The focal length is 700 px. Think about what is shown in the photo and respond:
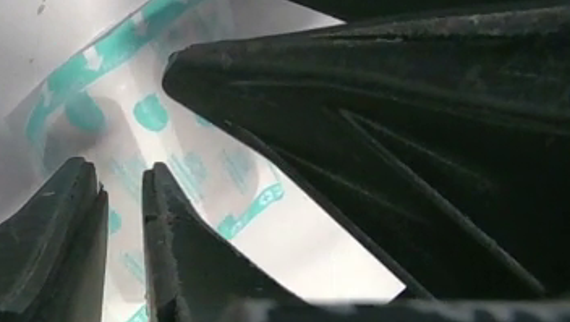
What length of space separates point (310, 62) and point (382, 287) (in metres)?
0.20

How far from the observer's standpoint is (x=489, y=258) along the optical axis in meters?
0.14

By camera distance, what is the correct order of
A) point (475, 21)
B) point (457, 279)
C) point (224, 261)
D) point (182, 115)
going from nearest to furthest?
point (224, 261), point (475, 21), point (457, 279), point (182, 115)

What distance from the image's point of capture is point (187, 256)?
9.2 cm

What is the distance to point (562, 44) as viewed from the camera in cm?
11.1

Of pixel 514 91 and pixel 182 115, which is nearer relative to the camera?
pixel 514 91

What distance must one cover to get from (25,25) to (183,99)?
0.04m

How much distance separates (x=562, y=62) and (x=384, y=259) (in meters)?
0.06

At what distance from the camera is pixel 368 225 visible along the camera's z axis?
0.493ft

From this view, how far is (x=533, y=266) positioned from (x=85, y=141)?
0.310 ft

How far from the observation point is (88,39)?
0.15 metres

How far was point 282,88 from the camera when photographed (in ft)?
0.43

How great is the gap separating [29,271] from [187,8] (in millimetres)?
97

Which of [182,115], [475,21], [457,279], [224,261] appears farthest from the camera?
[182,115]

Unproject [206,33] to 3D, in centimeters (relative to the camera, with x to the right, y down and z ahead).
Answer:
(-2.0, -3.2, 17.4)

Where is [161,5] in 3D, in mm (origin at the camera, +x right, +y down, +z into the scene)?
(-29, -36, 159)

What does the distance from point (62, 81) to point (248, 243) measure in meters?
0.10

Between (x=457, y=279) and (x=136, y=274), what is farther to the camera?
(x=136, y=274)

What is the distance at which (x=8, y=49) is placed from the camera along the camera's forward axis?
13.3cm

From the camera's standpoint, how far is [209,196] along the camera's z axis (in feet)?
0.66

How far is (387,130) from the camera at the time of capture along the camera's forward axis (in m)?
0.13

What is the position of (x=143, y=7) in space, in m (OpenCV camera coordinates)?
(-0.032, -0.035, 0.156)
